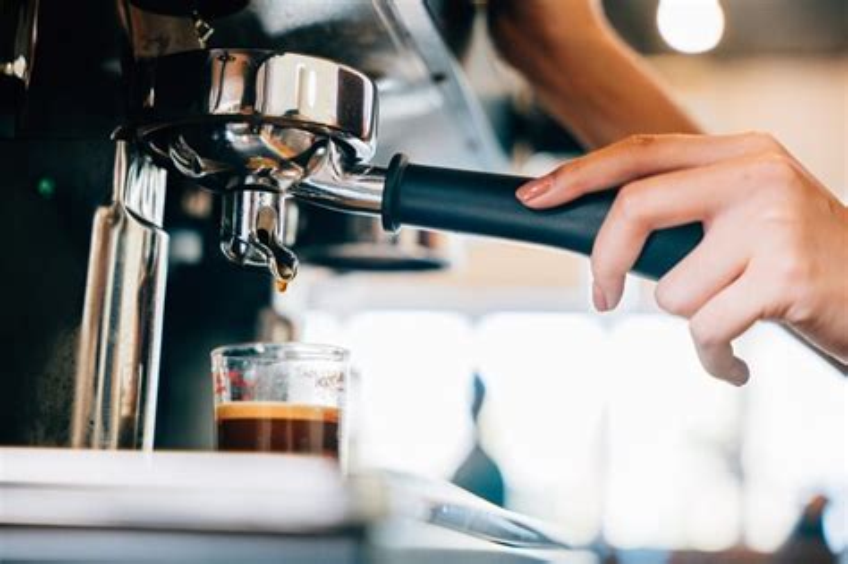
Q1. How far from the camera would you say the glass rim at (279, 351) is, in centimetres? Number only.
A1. 80.6

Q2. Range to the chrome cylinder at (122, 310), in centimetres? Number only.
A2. 80.0

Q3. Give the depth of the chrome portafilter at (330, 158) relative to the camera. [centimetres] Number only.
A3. 80.4

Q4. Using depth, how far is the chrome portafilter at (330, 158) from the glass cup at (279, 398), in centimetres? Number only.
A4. 9.5

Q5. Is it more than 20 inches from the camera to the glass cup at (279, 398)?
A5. yep

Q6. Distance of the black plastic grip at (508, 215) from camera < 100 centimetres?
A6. yep

